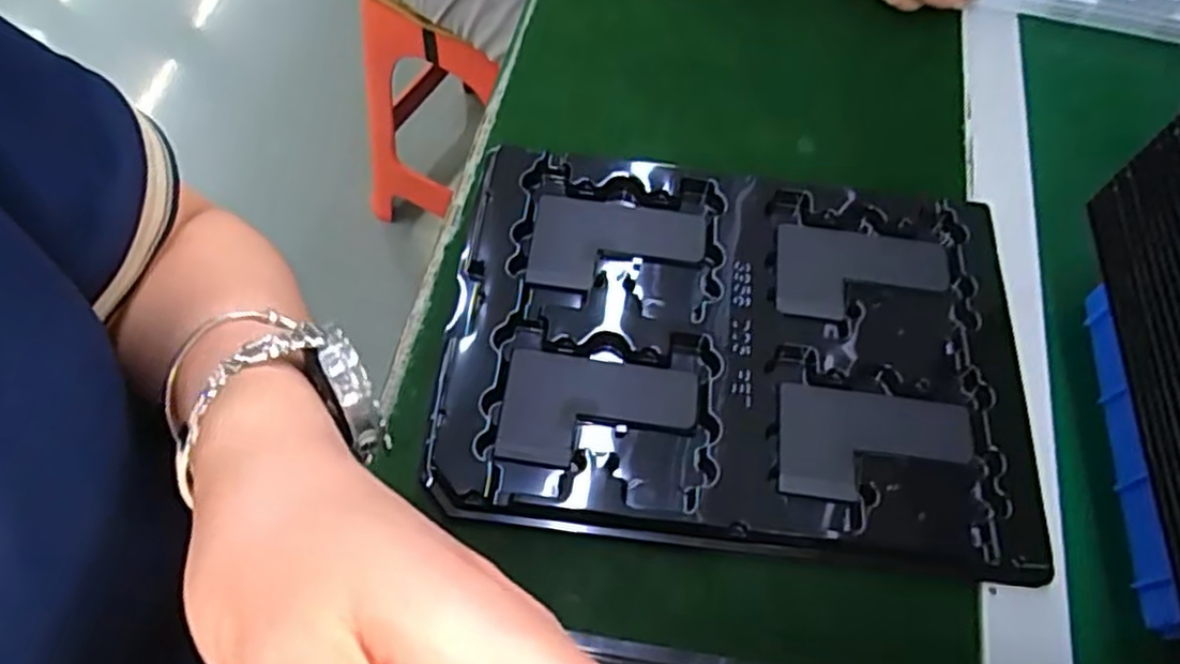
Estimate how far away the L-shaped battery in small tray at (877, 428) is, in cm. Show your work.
Edge pixels: (778, 434), (972, 458)
Actual size ≈ 9.6 cm
Size in pixels = sqrt((972 - 778)^2 + (458 - 434)^2) = 195 px
Focal length ≈ 780 px
Depth = focal length * actual size / size in pixels = 780 * 9.6 / 195 = 38.4 cm
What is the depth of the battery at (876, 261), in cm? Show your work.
Edge pixels: (775, 265), (948, 287)
Actual size ≈ 9.7 cm
Size in pixels = sqrt((948 - 775)^2 + (287 - 265)^2) = 174 px
Depth = focal length * actual size / size in pixels = 780 * 9.7 / 174 = 43.5 cm
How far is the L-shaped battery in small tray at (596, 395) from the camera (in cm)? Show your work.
Edge pixels: (503, 395), (696, 423)
Actual size ≈ 9.6 cm
Size in pixels = sqrt((696 - 503)^2 + (423 - 395)^2) = 195 px
Depth = focal length * actual size / size in pixels = 780 * 9.6 / 195 = 38.4 cm
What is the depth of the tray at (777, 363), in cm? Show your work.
Edge pixels: (440, 355), (1030, 426)
Actual size ≈ 30.8 cm
Size in pixels = sqrt((1030 - 440)^2 + (426 - 355)^2) = 594 px
Depth = focal length * actual size / size in pixels = 780 * 30.8 / 594 = 40.4 cm
